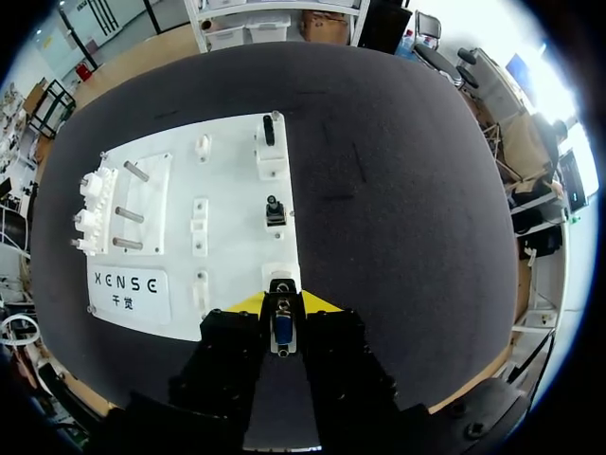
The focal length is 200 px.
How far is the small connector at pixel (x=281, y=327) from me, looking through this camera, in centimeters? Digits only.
8.8
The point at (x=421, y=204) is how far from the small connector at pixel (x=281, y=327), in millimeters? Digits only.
219
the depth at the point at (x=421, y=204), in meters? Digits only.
0.211
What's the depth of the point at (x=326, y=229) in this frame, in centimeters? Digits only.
20.0
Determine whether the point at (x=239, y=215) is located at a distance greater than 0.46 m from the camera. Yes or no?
No
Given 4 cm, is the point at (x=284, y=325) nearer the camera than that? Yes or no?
No
